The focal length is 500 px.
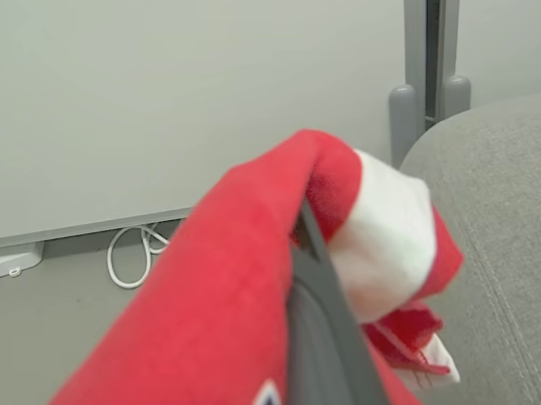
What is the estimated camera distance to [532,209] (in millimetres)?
330

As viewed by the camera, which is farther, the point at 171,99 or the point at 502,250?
the point at 171,99

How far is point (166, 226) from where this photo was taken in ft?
2.988

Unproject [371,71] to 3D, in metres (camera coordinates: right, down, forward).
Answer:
(0.146, -0.191, 0.702)

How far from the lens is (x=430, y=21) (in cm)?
67.1

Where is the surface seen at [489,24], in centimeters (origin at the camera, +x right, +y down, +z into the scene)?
(30.6, -24.9, 66.8)

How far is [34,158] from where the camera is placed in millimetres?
766

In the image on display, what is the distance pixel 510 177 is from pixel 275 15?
15.82 inches

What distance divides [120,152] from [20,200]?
20.4cm

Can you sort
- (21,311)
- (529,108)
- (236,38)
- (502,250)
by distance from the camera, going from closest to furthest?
(502,250), (529,108), (236,38), (21,311)

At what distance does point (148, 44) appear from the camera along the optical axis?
2.163 ft

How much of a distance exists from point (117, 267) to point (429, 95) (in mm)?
596

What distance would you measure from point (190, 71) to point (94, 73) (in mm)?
135

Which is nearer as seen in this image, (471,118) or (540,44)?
(471,118)

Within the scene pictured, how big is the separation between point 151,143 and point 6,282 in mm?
395

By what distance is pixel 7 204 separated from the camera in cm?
82.3

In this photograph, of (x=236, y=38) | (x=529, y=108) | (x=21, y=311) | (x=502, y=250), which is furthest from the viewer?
(x=21, y=311)

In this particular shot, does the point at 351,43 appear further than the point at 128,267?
No

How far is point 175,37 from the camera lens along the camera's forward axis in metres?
0.656

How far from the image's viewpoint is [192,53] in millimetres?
670

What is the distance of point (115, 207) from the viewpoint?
83.7cm

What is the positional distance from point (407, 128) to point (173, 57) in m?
0.371

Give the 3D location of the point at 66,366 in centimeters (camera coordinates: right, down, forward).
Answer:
(-29.7, 23.7, 73.4)
